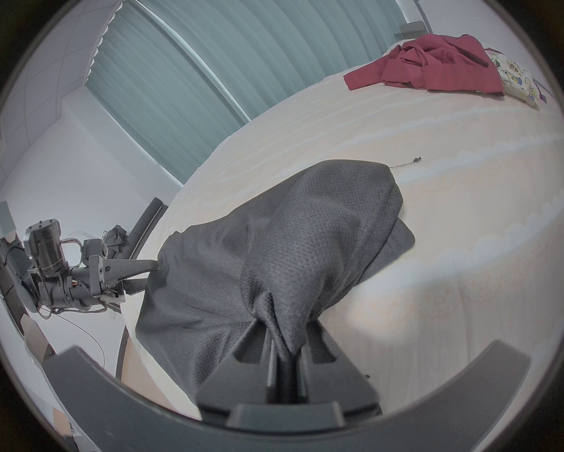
**Question:** Let me check the distance from the point at (327, 140) to the point at (339, 211). Report lengths in meters. Digits only.
**Answer:** 0.17

**Question:** Work out how far the point at (159, 202) is from the camera's viewpoint. Report lengths in meters. Digits only.
**Answer:** 1.85

**Question:** Let me know the depth of the point at (327, 140). Report lengths in meters. Digits only.
**Answer:** 0.19

